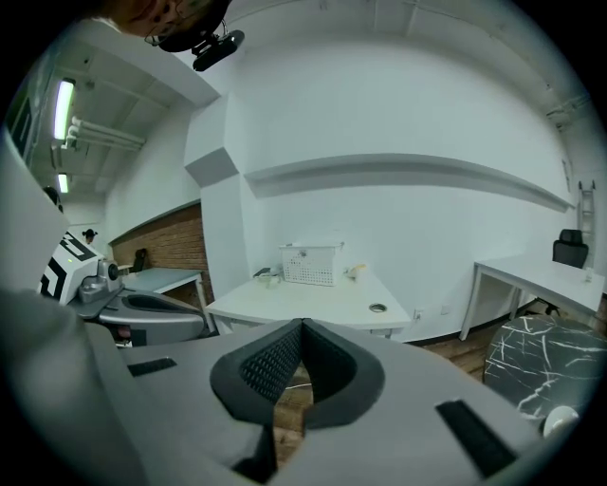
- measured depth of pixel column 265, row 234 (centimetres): 105.8
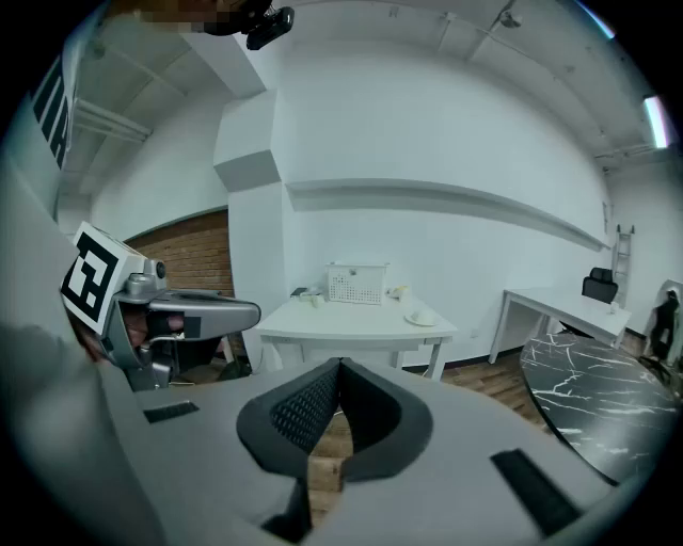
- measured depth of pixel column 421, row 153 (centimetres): 79.3
